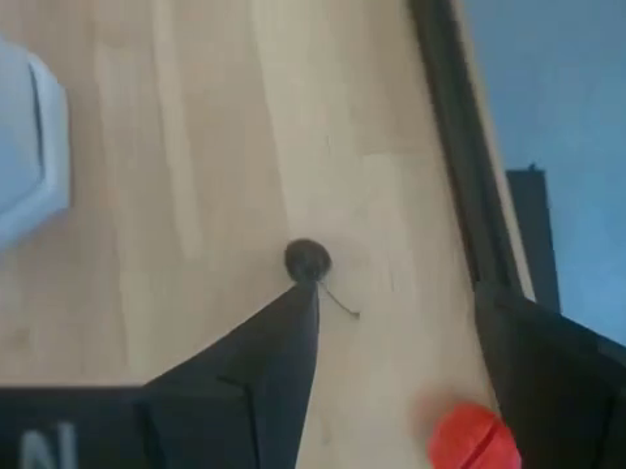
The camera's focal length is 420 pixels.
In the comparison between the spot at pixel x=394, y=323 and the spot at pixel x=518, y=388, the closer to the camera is the spot at pixel x=518, y=388.
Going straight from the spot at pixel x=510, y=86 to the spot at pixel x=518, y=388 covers 1180 mm.
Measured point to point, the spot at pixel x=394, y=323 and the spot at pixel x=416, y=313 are 14 mm apart.
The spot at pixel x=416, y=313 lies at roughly 226 mm from the camera.
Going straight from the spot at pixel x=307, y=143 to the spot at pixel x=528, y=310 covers 183 mm.
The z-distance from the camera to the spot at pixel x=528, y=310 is 84 mm.
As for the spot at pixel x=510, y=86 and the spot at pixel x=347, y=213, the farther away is the spot at pixel x=510, y=86.
